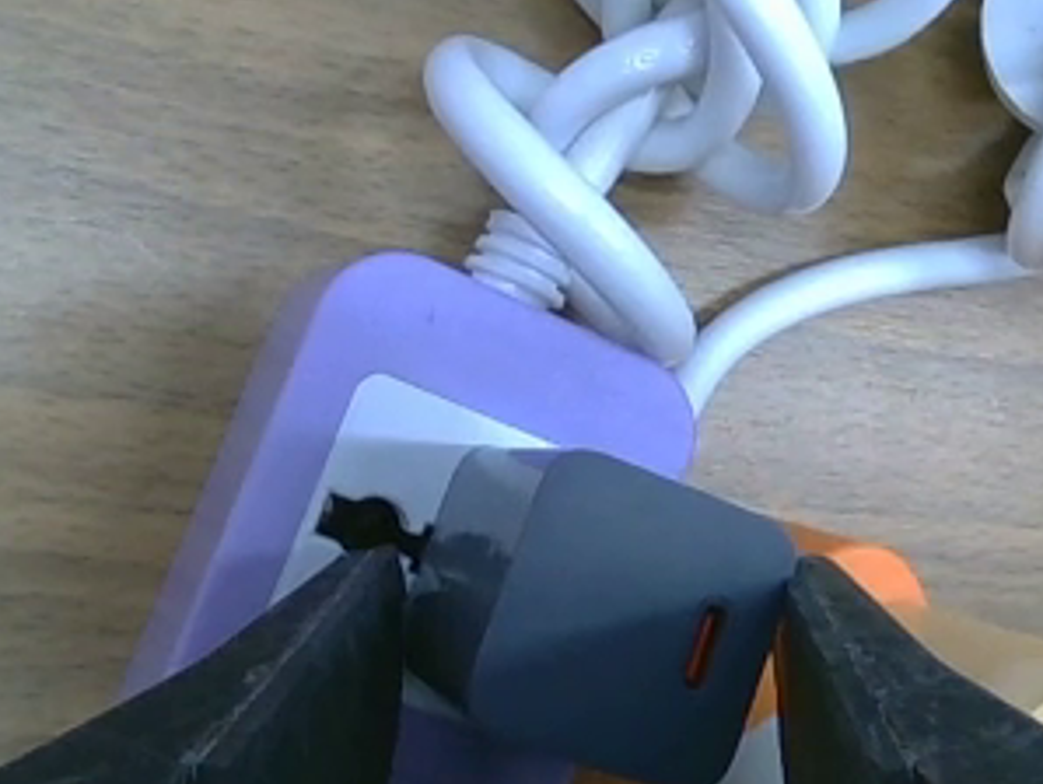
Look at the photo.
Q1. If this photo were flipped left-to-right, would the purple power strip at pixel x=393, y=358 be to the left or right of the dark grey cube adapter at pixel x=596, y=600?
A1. Right.

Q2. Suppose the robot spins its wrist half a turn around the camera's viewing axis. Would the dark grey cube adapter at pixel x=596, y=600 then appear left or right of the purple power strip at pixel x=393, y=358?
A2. Left.

